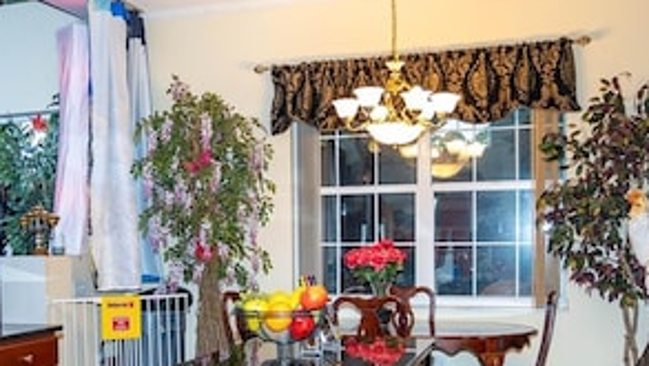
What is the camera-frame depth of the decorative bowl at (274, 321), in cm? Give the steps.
Edge pixels: (236, 309), (321, 324)
Real size across the line of sight ≈ 25.1 cm
Size in the image = √((321 − 236)² + (324 − 309)²) = 86 px
Focal length ≈ 790 px
Depth = focal length × real size ÷ size in the image = 790 × 25.1 ÷ 86 = 230.6 cm
